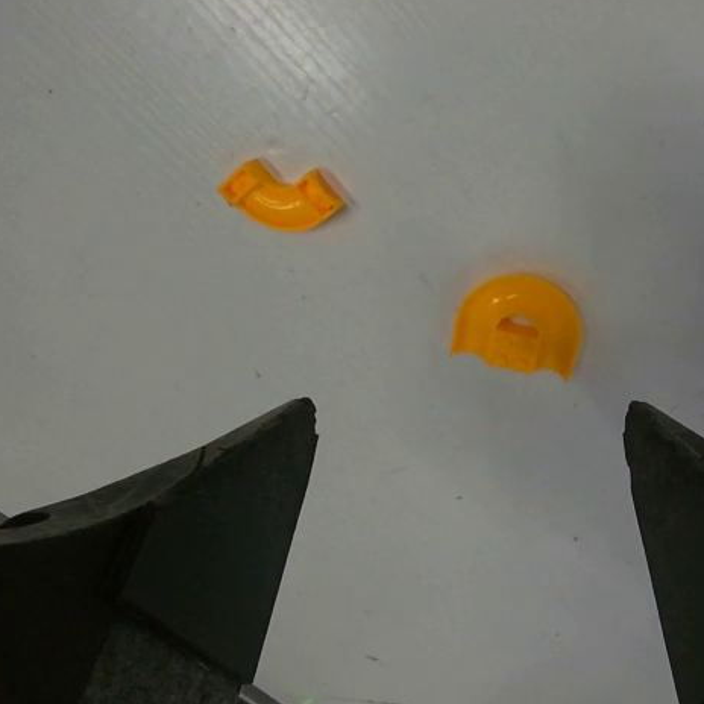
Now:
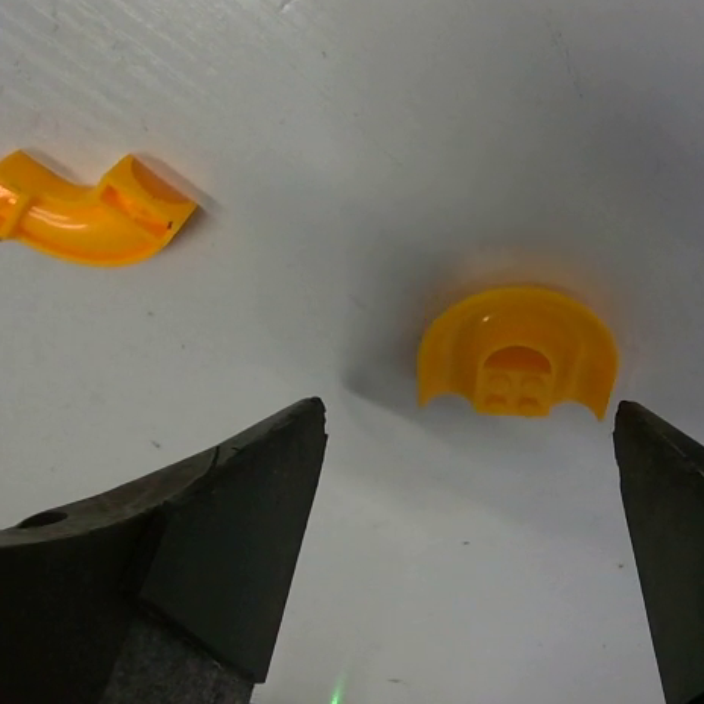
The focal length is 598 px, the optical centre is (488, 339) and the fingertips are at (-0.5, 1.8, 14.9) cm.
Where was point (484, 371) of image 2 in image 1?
[495, 333]
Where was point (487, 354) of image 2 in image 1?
[498, 320]
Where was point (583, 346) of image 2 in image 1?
[560, 323]
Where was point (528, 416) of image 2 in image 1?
[520, 372]
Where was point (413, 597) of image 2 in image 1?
[409, 553]
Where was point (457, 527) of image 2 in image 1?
[456, 478]
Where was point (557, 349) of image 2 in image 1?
[544, 321]
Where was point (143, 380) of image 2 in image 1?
[269, 319]
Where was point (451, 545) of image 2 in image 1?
[450, 496]
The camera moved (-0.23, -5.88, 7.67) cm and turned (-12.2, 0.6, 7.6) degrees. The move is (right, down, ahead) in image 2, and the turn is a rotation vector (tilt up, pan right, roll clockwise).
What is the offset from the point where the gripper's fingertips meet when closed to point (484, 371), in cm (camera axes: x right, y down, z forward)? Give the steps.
In image 1: (495, 333)
Lens distortion: small
Without the rotation = (495, 333) rotated by (12.2, -0.6, -7.6) degrees = (479, 203)
Disparity in y = 203 − 371 = -168 px
Pixels from centre = 203 − 339 = -136 px
Depth = (focal length × move down − pixels from centre × move ahead) ÷ disparity = (598 × (-5.88) − (-136) × 7.67) ÷ (-168) = (-3516.24 − (-1043.12)) ÷ (-168) = -2473.12 ÷ (-168) = 14.7 cm
Right of the camera = (x − centre x) × depth ÷ focal length = (484 − 488) × 14.7 ÷ 598 = -0.1 cm
Down from the camera = (y − centre y) × depth ÷ focal length = (371 − 339) × 14.7 ÷ 598 = 0.8 cm
Offset = (right, down, depth) − fingertips = (-0.1, 0.8, 14.7) − (-0.5, 1.8, 14.9) = (0.4, -1.0, -0.2) cm
If I closed now, would that point be between the fingertips? maybe
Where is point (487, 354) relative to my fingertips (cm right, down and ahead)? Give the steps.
In image 1: (498, 320)
Lens distortion: small
Without the rotation = (498, 320) rotated by (12.2, -0.6, -7.6) degrees = (481, 189)
Disparity in y = 189 − 354 = -165 px
Pixels from centre = 189 − 339 = -150 px
Depth = (focal length × move down − pixels from centre × move ahead) ÷ disparity = (598 × (-5.88) − (-150) × 7.67) ÷ (-165) = (-3516.24 − (-1150.5)) ÷ (-165) = -2365.74 ÷ (-165) = 14.3 cm
Right of the camera = (x − centre x) × depth ÷ focal length = (487 − 488) × 14.3 ÷ 598 = 0.0 cm
Down from the camera = (y − centre y) × depth ÷ focal length = (354 − 339) × 14.3 ÷ 598 = 0.4 cm
Offset = (right, down, depth) − fingertips = (0.0, 0.4, 14.3) − (-0.5, 1.8, 14.9) = (0.5, -1.4, -0.6) cm
If I closed now, would that point be between the fingertips? maybe
